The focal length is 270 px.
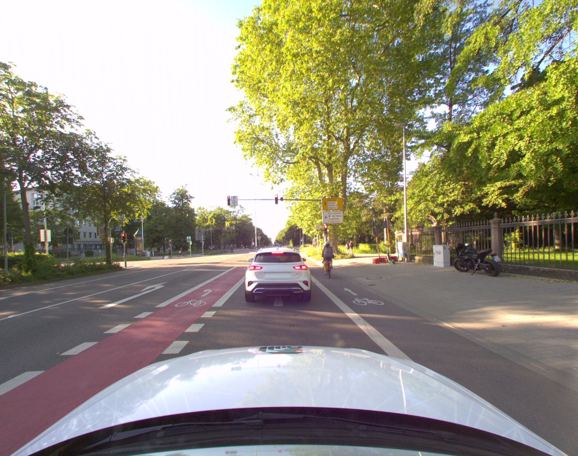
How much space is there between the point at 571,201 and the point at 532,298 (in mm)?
22047

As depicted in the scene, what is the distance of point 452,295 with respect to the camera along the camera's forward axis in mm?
7344

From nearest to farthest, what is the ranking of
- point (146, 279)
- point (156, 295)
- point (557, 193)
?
point (156, 295), point (146, 279), point (557, 193)

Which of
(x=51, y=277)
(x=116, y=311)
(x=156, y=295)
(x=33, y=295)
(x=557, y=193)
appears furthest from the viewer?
(x=557, y=193)

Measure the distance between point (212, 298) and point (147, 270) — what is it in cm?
1339

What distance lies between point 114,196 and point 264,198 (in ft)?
37.9

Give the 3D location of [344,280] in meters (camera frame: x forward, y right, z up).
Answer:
(11.50, 2.37, -2.26)

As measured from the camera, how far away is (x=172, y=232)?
61.7m

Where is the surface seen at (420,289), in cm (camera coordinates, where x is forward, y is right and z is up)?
(852, 412, -192)

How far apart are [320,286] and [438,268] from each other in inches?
241

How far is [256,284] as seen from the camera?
6.76 m

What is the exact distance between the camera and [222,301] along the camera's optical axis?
722cm

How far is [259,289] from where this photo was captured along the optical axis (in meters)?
6.84

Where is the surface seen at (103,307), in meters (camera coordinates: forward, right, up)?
(6.65, -4.85, -2.05)

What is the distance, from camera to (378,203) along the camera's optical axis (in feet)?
251

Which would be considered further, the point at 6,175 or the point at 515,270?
the point at 6,175

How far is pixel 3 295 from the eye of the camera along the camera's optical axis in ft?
31.1

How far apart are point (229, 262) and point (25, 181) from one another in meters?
14.7

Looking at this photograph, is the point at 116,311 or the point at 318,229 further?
the point at 318,229

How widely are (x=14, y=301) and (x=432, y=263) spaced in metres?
17.7

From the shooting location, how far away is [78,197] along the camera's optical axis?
58.4ft

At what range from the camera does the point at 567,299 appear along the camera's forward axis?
238 inches

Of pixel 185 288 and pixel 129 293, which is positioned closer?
pixel 129 293
